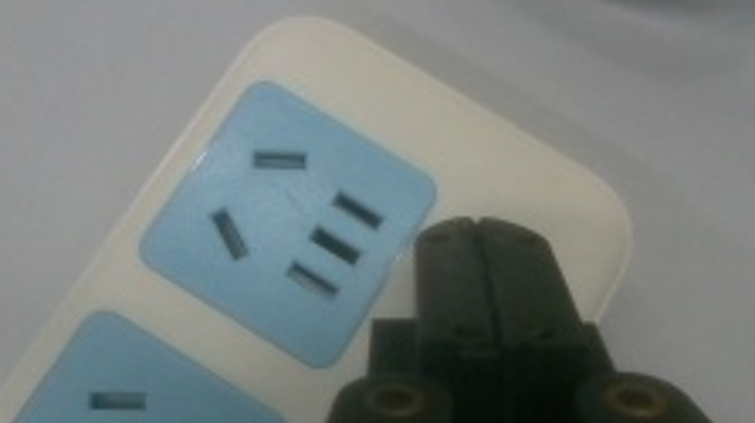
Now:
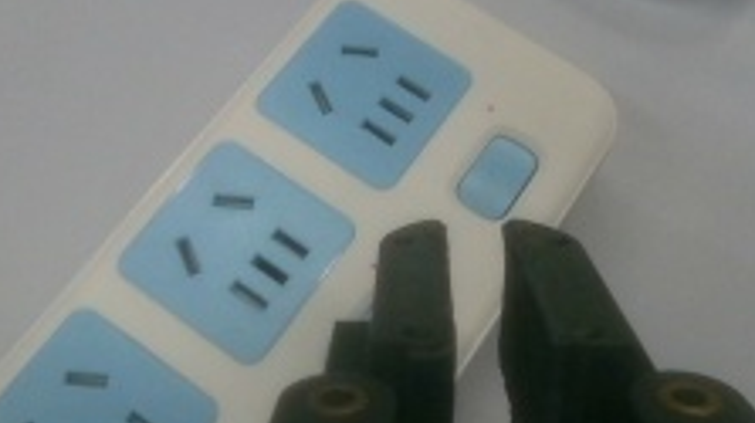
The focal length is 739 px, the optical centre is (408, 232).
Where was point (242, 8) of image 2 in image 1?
[126, 59]
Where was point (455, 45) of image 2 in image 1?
[411, 140]
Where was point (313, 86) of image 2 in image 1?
[218, 216]
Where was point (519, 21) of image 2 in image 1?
[492, 56]
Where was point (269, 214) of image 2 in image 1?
[169, 416]
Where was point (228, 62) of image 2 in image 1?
[114, 138]
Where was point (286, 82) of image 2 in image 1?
[180, 214]
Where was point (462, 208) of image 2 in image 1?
hidden
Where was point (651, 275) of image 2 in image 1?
hidden
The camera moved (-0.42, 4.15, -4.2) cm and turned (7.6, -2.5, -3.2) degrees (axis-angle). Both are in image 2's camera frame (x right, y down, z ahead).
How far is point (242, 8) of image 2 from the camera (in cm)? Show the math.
In image 1: (126, 59)
Lens distortion: small
Without the rotation = (126, 59) rotated by (-7.6, 2.5, 3.2) degrees = (175, 148)
Parallax in y = 148 - 8 = 140 px
Pixels from centre = 148 - 232 = -84 px
Depth = (focal length * move down - pixels from centre * move ahead) / parallax = (739 * 4.15 - (-84) * (-4.2)) / 140 = (3066.85 - 352.8) / 140 = 2714.05 / 140 = 19.4 cm
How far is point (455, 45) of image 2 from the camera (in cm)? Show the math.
In image 1: (411, 140)
Lens distortion: small
Without the rotation = (411, 140) rotated by (-7.6, 2.5, 3.2) degrees = (446, 240)
Parallax in y = 240 - 45 = 195 px
Pixels from centre = 240 - 232 = 8 px
Depth = (focal length * move down - pixels from centre * move ahead) / parallax = (739 * 4.15 - 8 * (-4.2)) / 195 = (3066.85 - (-33.6)) / 195 = 3100.45 / 195 = 15.9 cm
